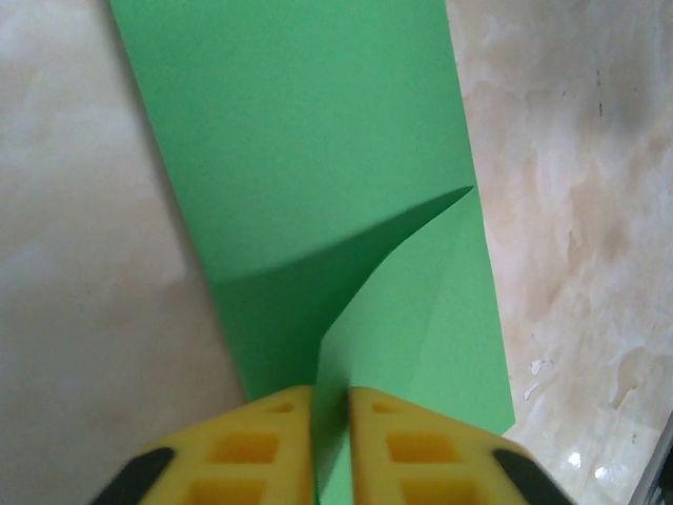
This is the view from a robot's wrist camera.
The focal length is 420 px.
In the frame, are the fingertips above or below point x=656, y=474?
above
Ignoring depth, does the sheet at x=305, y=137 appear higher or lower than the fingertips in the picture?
higher
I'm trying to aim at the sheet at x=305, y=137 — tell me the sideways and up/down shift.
left by 7 millimeters and up by 53 millimeters
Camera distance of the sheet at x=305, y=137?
102 millimeters
